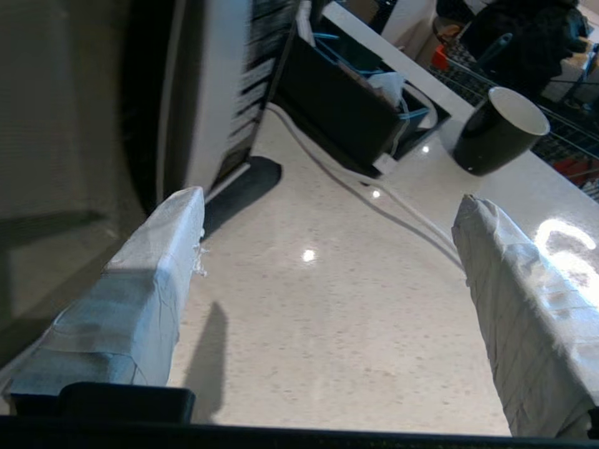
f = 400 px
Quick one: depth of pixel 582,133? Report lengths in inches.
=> Close to 44.5 in.
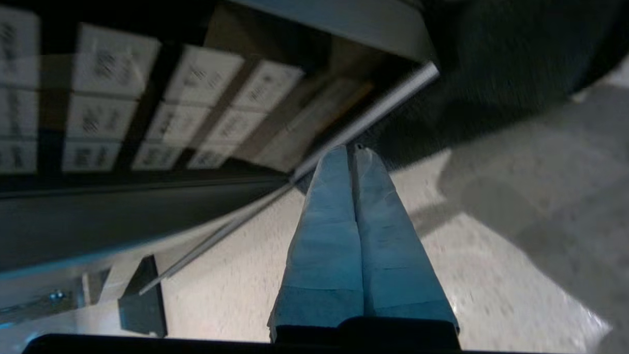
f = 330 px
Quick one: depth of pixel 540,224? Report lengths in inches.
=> Close to 5.1 in.
